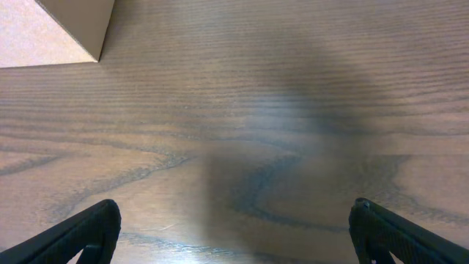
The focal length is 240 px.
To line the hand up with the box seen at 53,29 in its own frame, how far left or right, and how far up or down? Left: 15cm, up: 7cm
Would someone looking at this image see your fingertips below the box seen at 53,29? Yes
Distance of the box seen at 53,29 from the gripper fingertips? About 21cm
